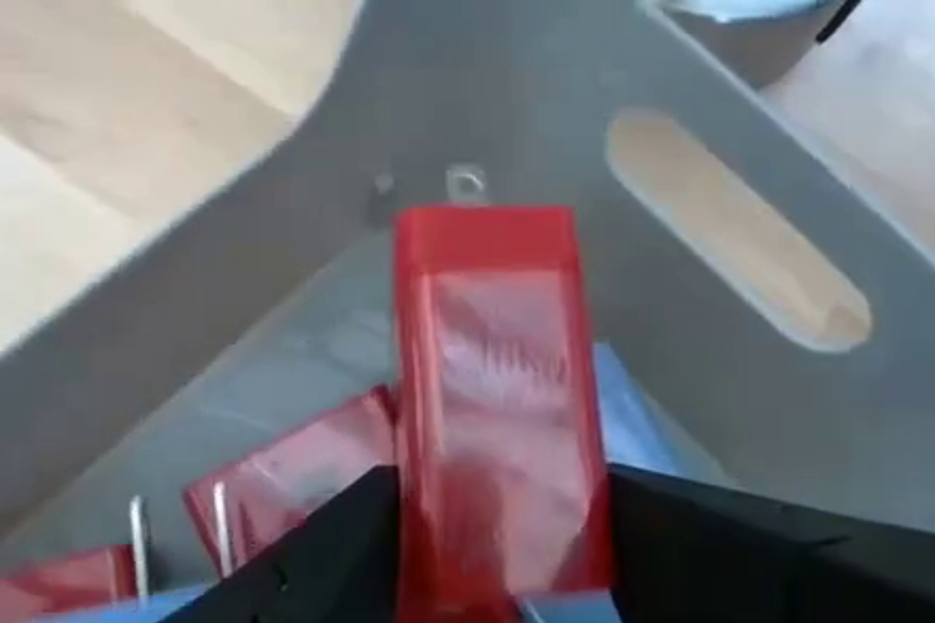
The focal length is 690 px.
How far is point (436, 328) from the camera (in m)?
0.100
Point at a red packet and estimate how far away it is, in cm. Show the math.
Pixel: (489, 445)
Edges: (480, 208), (513, 598)
Size in the image = √((513 − 480)² + (598 − 208)²) = 391 px
Actual size ≈ 5.7 cm
Distance from the camera = focal length × actual size / size in the image = 690 × 5.7 / 391 = 10.1 cm
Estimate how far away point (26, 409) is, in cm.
11.7
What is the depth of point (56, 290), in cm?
16.5
